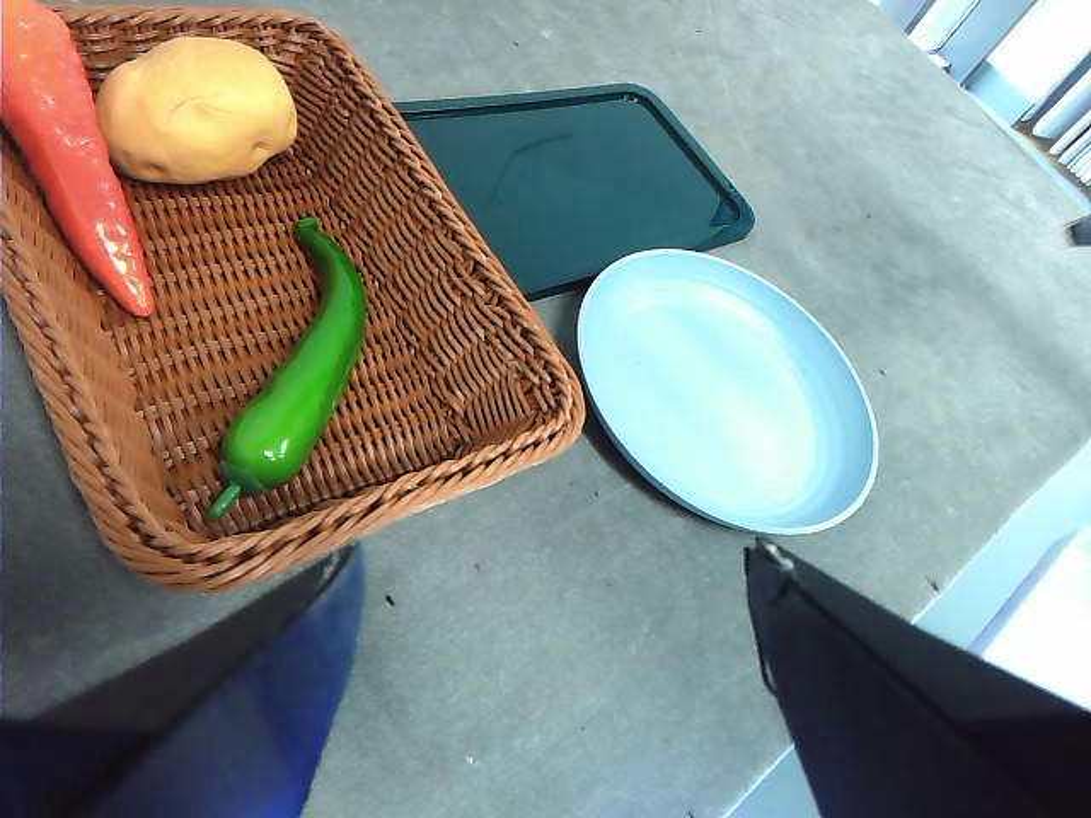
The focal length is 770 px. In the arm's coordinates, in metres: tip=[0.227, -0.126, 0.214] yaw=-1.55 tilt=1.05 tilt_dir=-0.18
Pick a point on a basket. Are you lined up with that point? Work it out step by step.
Basket: at (459, 341)
Going straight down, the gripper lands at: (372, 807)
Offset right in the image: about 0.006 m
Offset up in the image: about 0.201 m
Image right, in the arm's axes = (cos(yaw), sin(yaw)) = (cos(-1.55), sin(-1.55)) = (0.021, -1.000)
Image up, in the arm's axes = (-sin(yaw), cos(yaw)) = (1.000, 0.021)
Move = offset right * image right + offset up * image up = 0.006 * (0.021, -1.000) + 0.201 * (1.000, 0.021) = (0.201, -0.002) m
Target = tip + move = (0.227, -0.126) + (0.201, -0.002) = (0.428, -0.128) m
Length of the move = sqrt(0.201^2 + (-0.002)^2) = 0.201 m
Lined up (within 0.02 m)? 0.201 >= 0.02, so no
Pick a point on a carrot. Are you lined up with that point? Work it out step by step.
Carrot: at (69, 162)
Going straight down, the gripper lands at: (372, 807)
Offset right in the image: about -0.169 m
Offset up in the image: about 0.222 m
Image right, in the arm's axes = (cos(yaw), sin(yaw)) = (cos(-1.55), sin(-1.55)) = (0.021, -1.000)
Image up, in the arm's axes = (-sin(yaw), cos(yaw)) = (1.000, 0.021)
Move = offset right * image right + offset up * image up = -0.169 * (0.021, -1.000) + 0.222 * (1.000, 0.021) = (0.218, 0.174) m
Target = tip + move = (0.227, -0.126) + (0.218, 0.174) = (0.445, 0.048) m
Length of the move = sqrt(0.218^2 + 0.174^2) = 0.279 m
Lined up (within 0.02 m)? 0.279 >= 0.02, so no
